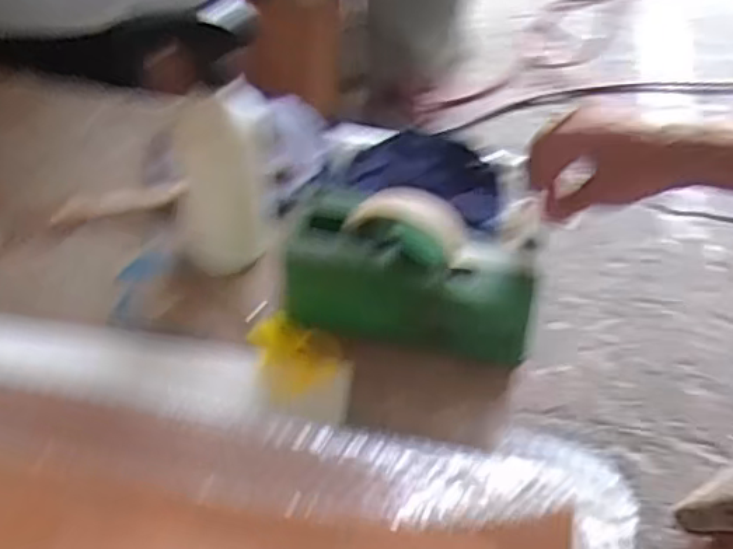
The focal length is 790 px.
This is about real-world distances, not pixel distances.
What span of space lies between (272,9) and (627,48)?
122.2 centimetres

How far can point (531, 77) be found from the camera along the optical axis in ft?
7.206

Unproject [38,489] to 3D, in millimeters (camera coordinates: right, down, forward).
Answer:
(-208, 137, 516)

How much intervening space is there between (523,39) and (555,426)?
1.309 meters

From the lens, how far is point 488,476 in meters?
0.532

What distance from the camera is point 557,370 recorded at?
1.594 m

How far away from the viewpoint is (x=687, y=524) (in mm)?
1284

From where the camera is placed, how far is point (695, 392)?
1.588 meters

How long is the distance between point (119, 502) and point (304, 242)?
0.732 feet

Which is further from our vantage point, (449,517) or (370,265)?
(370,265)

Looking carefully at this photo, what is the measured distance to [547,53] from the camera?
2.335 meters

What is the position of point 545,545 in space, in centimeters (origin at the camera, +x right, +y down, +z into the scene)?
(11.1, 16.8, 48.4)

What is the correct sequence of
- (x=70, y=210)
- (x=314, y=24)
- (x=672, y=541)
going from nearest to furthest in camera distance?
(x=70, y=210) → (x=672, y=541) → (x=314, y=24)

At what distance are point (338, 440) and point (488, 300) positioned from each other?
6.28 inches

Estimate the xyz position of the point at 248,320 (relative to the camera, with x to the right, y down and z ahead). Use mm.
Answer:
(-99, 38, 674)

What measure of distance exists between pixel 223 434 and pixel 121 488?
0.073 meters

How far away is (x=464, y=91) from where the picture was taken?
2144 millimetres

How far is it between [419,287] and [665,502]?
1.024 metres

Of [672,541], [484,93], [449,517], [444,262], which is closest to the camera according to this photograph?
[449,517]

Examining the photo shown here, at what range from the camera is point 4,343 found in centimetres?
60.4

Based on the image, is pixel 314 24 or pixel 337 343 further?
pixel 314 24

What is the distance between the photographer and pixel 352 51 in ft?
6.515
